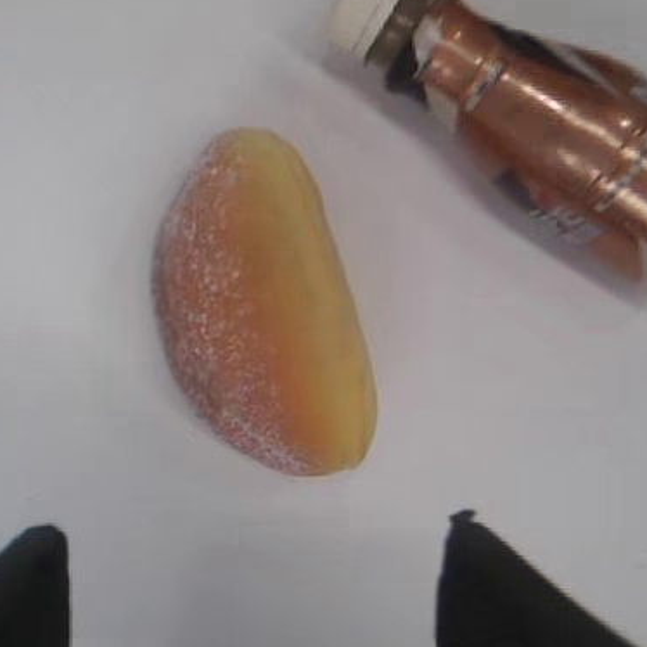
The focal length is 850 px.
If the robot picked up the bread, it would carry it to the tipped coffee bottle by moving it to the right in the frame.
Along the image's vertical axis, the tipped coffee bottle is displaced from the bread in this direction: up.
